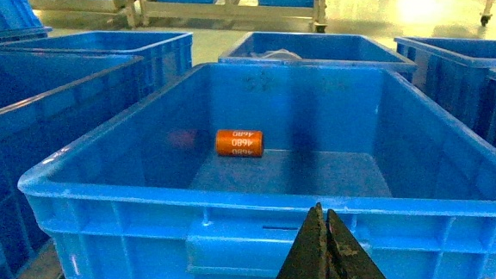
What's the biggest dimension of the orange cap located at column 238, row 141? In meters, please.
It's about 0.081 m long.

